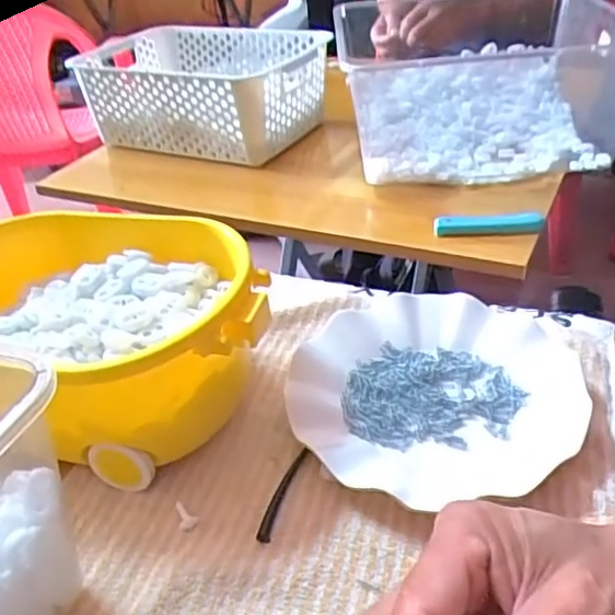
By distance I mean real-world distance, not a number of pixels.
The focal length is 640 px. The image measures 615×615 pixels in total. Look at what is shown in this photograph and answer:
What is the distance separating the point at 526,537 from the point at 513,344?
0.744 feet

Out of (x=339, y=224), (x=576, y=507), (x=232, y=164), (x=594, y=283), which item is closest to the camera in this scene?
(x=576, y=507)

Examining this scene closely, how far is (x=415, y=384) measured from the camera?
43.0cm

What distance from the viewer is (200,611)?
324mm

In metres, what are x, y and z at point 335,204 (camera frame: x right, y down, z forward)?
(0.031, -0.114, 0.708)

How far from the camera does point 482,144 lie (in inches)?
29.84

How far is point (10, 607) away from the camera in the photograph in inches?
10.70

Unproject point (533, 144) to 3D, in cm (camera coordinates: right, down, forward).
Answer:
(26.1, -18.8, 74.2)

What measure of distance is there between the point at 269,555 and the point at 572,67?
2.385 feet

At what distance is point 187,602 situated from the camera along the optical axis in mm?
327

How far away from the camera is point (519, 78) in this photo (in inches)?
32.54

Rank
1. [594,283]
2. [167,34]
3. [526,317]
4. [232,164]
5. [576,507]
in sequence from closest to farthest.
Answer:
1. [576,507]
2. [526,317]
3. [232,164]
4. [167,34]
5. [594,283]

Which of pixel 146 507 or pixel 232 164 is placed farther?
pixel 232 164

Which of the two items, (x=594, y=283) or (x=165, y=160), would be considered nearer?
(x=165, y=160)

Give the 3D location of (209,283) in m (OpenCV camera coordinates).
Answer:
(-0.067, -0.016, 0.438)

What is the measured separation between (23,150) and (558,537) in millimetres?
1518

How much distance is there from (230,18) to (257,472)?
207.7cm

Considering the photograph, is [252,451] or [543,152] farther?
[543,152]

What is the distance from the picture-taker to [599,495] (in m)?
0.357

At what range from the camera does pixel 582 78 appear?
31.48 inches

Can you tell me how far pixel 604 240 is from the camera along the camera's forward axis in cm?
138.6

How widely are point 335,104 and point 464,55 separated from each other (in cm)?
24.8

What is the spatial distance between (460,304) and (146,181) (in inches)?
18.48
